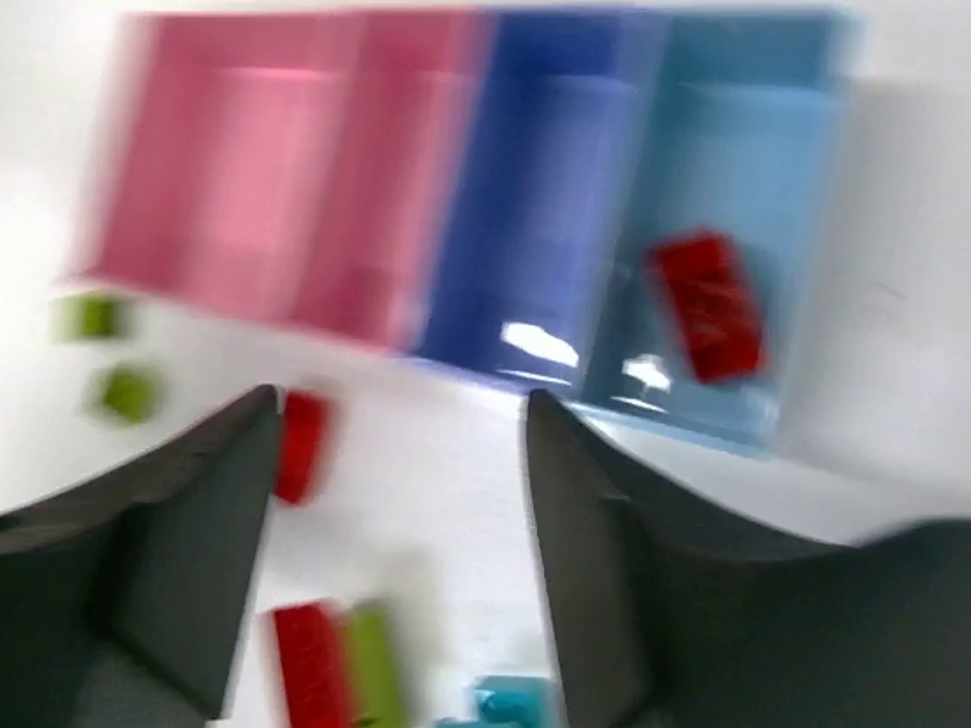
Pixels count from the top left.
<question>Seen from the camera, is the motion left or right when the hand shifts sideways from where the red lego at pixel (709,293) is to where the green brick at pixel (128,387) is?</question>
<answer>Left.</answer>
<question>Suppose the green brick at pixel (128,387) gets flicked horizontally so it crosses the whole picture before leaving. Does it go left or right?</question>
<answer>Right.</answer>
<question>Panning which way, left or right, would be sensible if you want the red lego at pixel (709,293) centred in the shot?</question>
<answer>Right.</answer>
